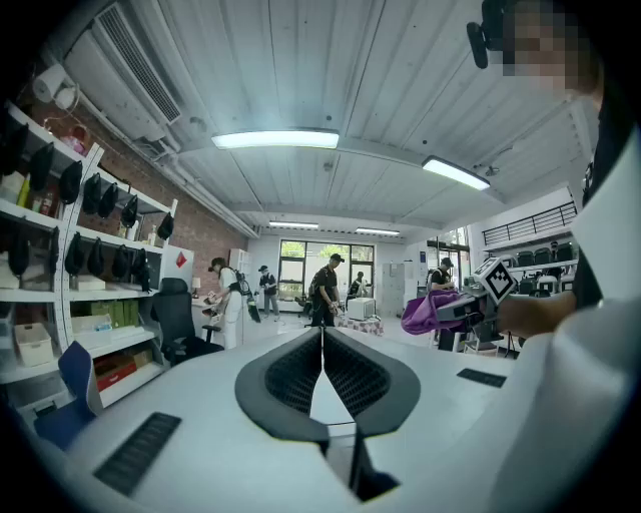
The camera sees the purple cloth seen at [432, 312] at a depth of 254 mm.
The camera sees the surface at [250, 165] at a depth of 2286 mm.
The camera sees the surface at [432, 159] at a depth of 1420 mm.
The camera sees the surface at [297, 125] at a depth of 1554 mm.
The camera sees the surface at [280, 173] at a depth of 2568 mm.
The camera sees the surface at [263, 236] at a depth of 5901 mm.
